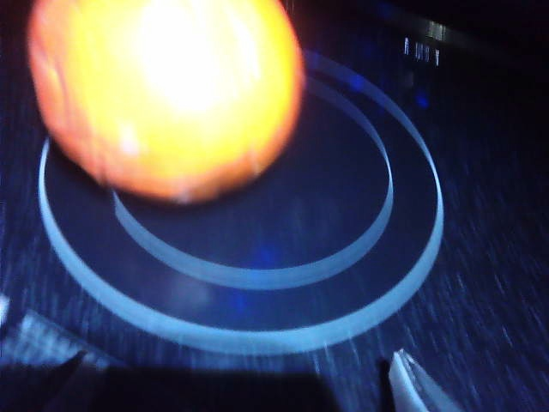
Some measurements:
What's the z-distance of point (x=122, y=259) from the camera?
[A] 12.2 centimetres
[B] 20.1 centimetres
A
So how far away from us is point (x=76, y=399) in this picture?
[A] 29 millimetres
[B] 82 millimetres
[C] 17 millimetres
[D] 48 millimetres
B
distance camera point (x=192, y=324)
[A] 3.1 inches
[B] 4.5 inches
B
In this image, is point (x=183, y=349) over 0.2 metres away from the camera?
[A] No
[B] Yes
A
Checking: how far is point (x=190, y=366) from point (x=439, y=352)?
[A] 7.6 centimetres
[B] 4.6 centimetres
A
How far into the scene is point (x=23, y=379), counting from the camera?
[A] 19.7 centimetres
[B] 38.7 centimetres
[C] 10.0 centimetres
C
